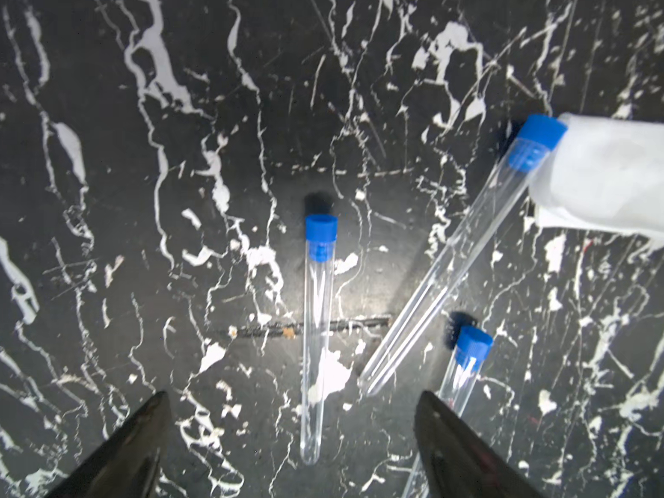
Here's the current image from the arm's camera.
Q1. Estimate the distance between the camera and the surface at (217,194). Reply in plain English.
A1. 13.9 cm, roughly.

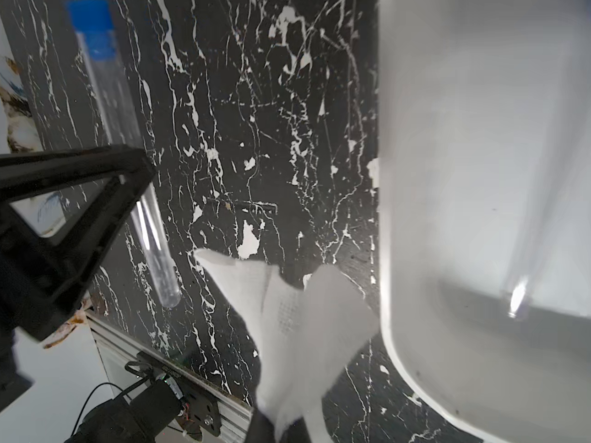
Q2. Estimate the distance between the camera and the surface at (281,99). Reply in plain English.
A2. 23.7 cm, roughly.

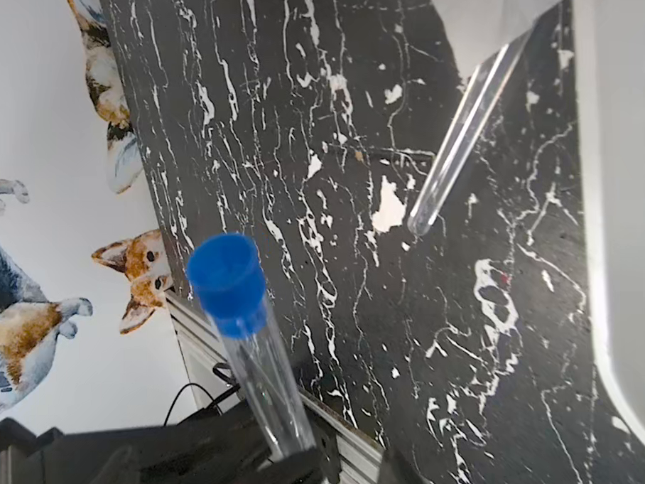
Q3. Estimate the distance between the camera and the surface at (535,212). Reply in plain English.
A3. 25.9 cm, roughly.

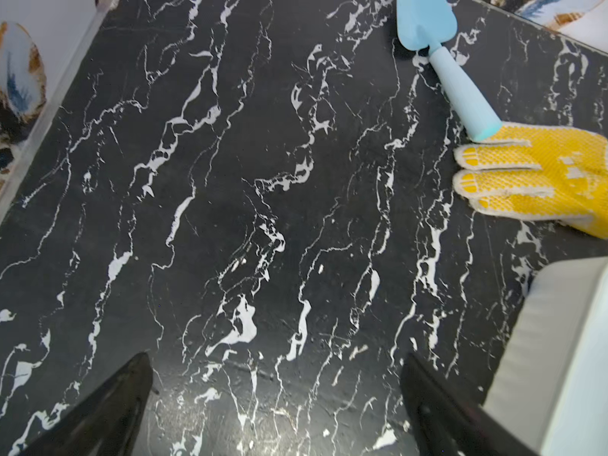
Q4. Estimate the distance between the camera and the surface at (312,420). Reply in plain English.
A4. 23.1 cm, roughly.

